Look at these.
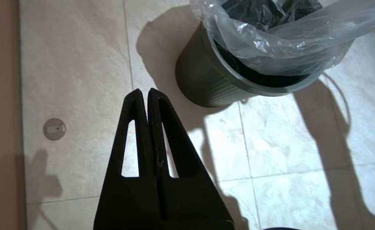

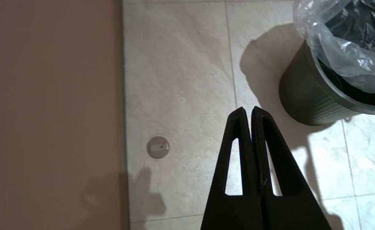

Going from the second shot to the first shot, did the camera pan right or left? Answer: right
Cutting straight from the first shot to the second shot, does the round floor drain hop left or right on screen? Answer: right
